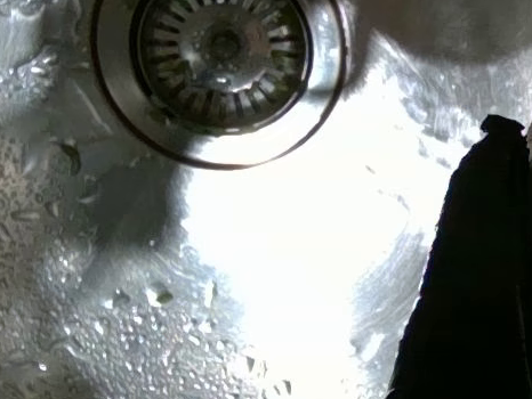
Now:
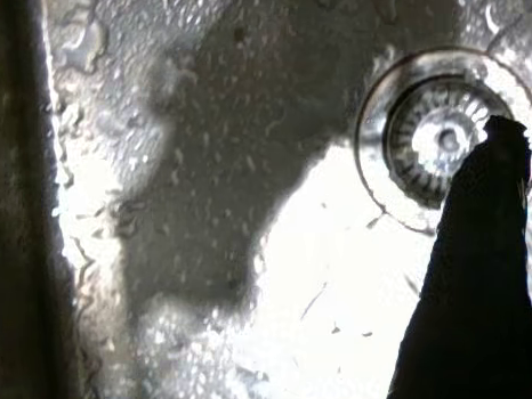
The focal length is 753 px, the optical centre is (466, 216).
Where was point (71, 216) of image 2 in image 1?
out of view
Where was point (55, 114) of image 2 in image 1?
out of view
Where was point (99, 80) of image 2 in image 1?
out of view
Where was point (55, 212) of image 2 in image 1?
out of view
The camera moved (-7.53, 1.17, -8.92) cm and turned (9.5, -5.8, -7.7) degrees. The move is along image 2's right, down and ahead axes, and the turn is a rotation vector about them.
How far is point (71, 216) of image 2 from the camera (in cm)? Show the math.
Match in image 1: out of view, so can't triangulate
Depth by eye ≈ 42.3 cm
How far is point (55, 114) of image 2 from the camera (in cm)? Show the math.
Match in image 1: out of view, so can't triangulate
Depth by eye ≈ 41.1 cm
